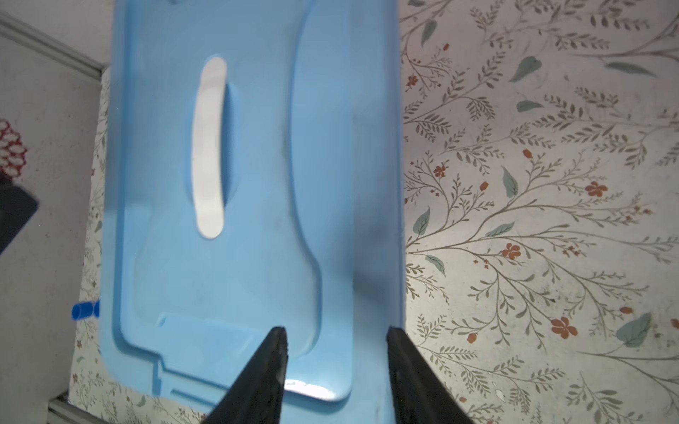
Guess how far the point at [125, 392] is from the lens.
Maybe 43.9 cm.
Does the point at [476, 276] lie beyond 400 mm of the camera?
No
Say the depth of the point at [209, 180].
I'd estimate 15.3 cm.
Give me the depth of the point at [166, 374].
Roughly 16.2 cm.
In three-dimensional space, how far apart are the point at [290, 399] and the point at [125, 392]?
Around 53.6 cm.
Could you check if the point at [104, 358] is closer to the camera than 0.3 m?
Yes
